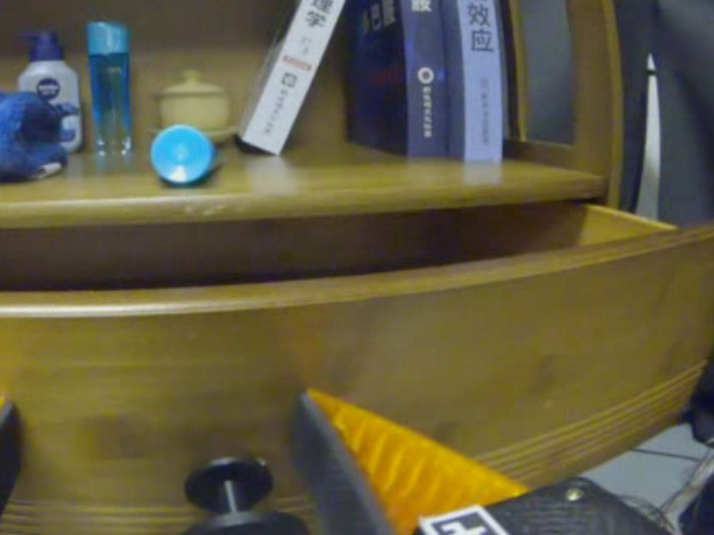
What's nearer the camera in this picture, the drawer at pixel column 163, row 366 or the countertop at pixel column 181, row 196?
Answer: the drawer
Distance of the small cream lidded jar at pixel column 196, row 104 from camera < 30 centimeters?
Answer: no
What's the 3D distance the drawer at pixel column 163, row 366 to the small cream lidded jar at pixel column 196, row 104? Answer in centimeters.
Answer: 37.4 centimeters
